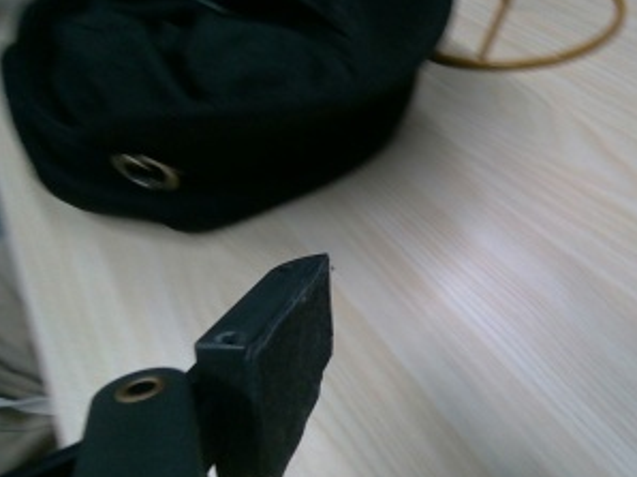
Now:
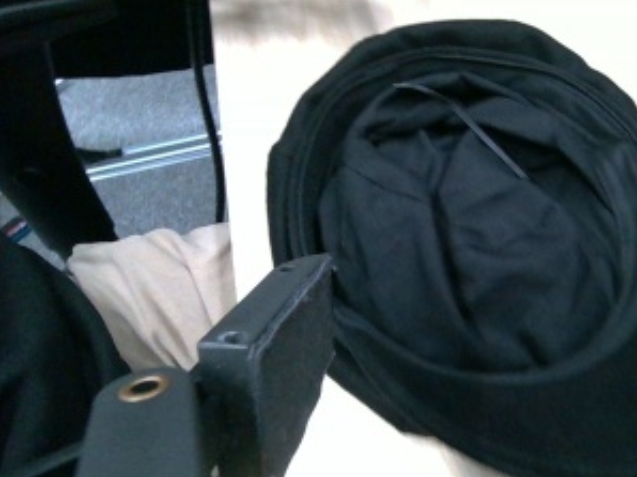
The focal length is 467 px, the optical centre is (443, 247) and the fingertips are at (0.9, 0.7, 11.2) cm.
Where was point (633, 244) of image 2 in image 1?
[366, 55]
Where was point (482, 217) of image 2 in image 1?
[222, 56]
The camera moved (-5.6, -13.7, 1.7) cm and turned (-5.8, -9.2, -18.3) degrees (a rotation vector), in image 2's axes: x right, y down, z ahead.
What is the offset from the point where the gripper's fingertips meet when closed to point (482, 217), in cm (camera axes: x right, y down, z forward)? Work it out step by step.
Same point in image 1: (222, 56)
Lens distortion: small
Without the rotation = (222, 56) rotated by (5.8, 9.2, 18.3) degrees = (375, -39)
Parallax in y = -39 - 217 = -256 px
Pixels from centre = -39 - 247 = -286 px
Depth = (focal length * move down - pixels from centre * move ahead) / parallax = (467 * (-13.7) - (-286) * 1.7) / (-256) = (-6397.9 - (-486.2)) / (-256) = -5911.7 / (-256) = 23.1 cm
Right of the camera = (x - centre x) * depth / focal length = (482 - 443) * 23.1 / 467 = 1.9 cm
Down from the camera = (y - centre y) * depth / focal length = (217 - 247) * 23.1 / 467 = -1.5 cm
From the fingertips = (right, down, depth) - fingertips = (1.9, -1.5, 23.1) - (0.9, 0.7, 11.2) = (1.0, -2.2, 11.9) cm
Between the fingers? no
